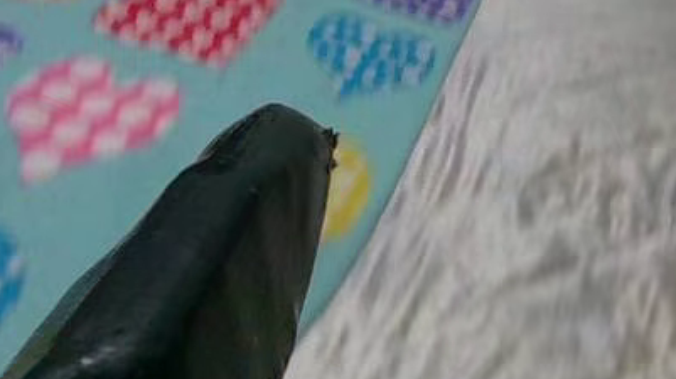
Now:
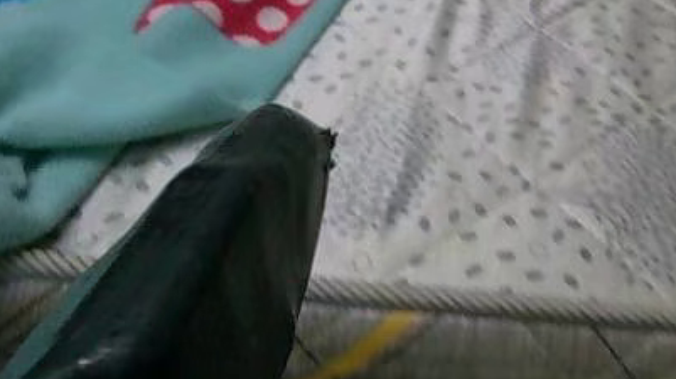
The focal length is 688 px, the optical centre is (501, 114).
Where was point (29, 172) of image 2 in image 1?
out of view
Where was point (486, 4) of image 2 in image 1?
out of view
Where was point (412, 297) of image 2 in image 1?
out of view
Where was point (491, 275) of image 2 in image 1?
out of view
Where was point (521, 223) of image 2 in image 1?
out of view
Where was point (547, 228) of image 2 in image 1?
out of view
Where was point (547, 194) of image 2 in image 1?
out of view
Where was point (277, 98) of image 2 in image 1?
out of view
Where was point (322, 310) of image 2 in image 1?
out of view
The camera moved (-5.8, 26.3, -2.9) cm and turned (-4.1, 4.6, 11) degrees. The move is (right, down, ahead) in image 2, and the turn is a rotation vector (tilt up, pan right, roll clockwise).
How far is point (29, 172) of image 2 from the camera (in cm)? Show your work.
In image 1: out of view, so can't triangulate
Depth by eye ≈ 30.3 cm
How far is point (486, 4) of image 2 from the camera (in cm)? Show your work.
In image 1: out of view, so can't triangulate
Depth by eye ≈ 47.2 cm
